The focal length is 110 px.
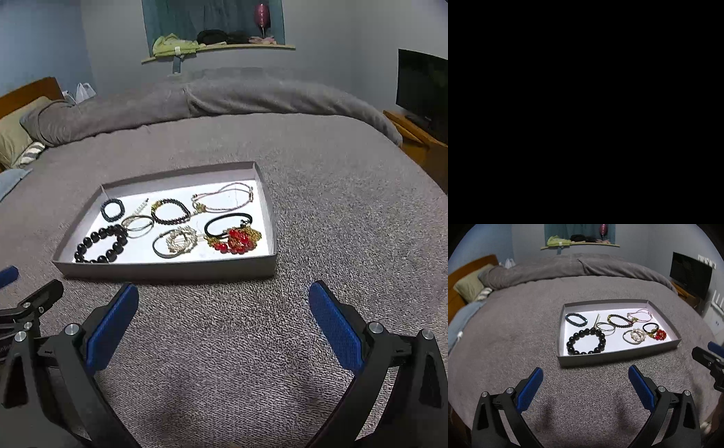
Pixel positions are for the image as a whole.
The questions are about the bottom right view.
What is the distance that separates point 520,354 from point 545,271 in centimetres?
70.0

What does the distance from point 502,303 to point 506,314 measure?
0.659 ft

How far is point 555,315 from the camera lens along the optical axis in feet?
1.052

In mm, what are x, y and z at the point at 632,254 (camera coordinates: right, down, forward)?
(1027, -1827, 1638)

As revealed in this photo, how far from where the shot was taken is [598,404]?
0.471ft

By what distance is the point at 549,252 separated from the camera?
5.126ft

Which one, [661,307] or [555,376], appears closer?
[555,376]

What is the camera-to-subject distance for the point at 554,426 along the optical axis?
0.120 metres

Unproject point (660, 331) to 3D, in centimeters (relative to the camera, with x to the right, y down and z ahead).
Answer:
(19.9, -1.7, 23.6)

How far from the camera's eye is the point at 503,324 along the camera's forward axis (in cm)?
31.0

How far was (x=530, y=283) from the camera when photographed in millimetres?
634

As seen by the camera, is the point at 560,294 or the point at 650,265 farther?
the point at 650,265

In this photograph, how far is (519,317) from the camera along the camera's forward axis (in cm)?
33.0

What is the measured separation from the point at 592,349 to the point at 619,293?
33.3 cm

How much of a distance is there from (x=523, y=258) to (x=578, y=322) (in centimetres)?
246.0

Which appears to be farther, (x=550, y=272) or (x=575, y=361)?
(x=550, y=272)

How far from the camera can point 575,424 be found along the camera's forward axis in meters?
0.124
